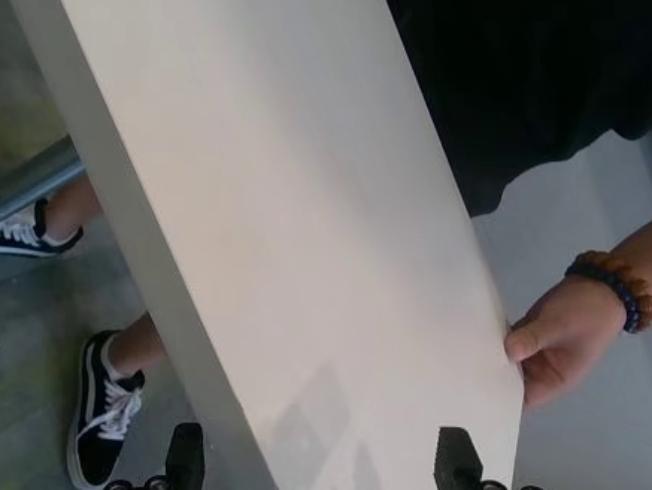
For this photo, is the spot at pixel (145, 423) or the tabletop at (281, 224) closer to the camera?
tabletop at (281, 224)
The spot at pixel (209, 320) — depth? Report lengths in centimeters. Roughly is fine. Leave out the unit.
16
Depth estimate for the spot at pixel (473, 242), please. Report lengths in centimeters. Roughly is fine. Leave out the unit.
50
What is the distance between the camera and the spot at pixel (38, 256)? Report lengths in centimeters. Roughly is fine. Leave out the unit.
102
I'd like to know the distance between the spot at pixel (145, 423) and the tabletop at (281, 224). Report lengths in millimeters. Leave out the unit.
1070
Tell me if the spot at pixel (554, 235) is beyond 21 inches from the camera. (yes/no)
yes
